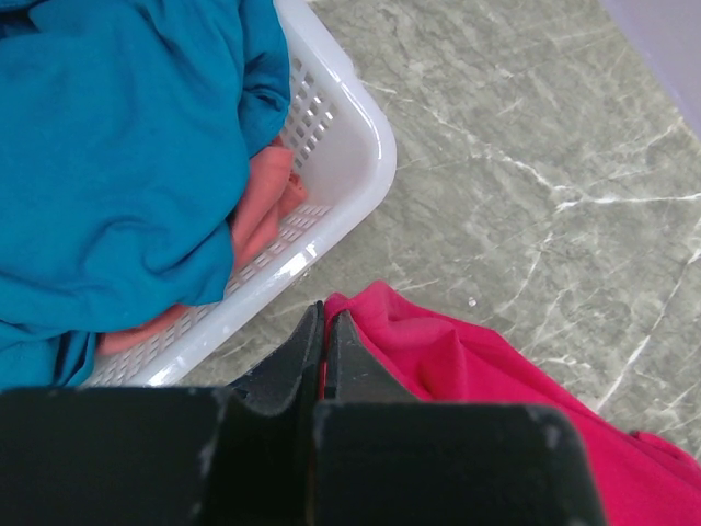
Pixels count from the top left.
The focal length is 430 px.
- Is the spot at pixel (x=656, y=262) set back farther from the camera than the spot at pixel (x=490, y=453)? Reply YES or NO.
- YES
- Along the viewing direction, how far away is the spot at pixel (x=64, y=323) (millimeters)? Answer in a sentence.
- The camera is separated from the spot at pixel (x=64, y=323) by 203 millimetres.
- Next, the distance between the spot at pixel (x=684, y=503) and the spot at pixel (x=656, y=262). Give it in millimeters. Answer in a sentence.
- The distance separating the spot at pixel (x=684, y=503) and the spot at pixel (x=656, y=262) is roughly 193 millimetres.
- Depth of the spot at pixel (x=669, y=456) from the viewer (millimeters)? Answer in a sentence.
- Looking through the camera, the spot at pixel (x=669, y=456) is about 352 millimetres away.
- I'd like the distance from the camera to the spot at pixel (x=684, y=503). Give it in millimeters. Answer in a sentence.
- Looking through the camera, the spot at pixel (x=684, y=503) is about 325 millimetres away.
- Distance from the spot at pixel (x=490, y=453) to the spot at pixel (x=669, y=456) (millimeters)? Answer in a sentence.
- In the real scene, the spot at pixel (x=669, y=456) and the spot at pixel (x=490, y=453) are separated by 435 millimetres, point to point.
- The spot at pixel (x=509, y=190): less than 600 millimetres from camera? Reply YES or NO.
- YES
